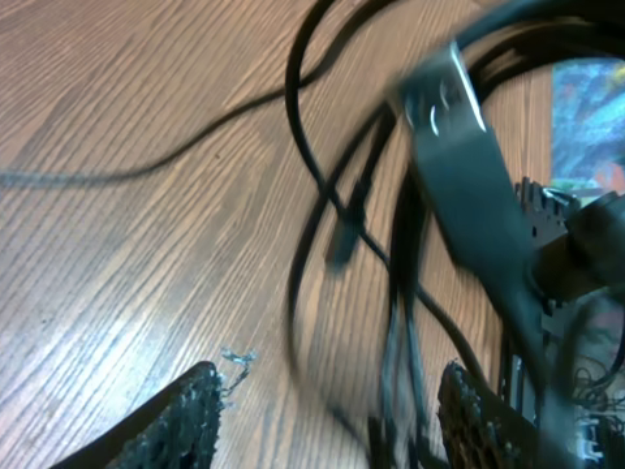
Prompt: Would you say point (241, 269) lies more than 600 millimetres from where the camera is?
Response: no

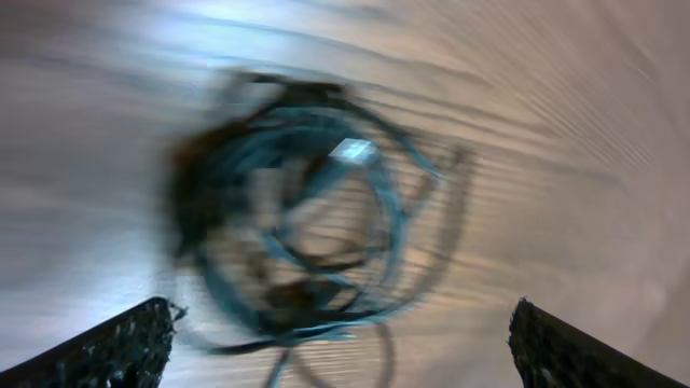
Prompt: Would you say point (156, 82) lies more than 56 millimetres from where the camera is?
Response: yes

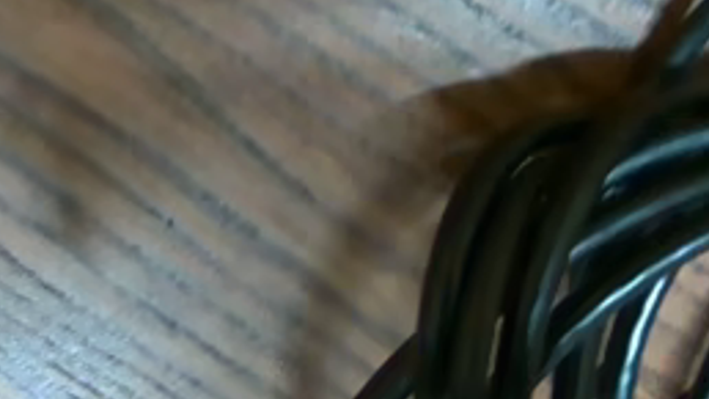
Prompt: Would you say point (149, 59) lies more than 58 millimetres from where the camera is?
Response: yes

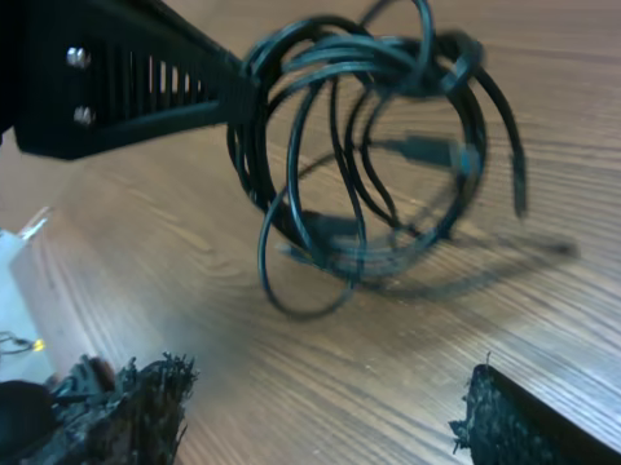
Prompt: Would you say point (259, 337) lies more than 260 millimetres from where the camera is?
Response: yes

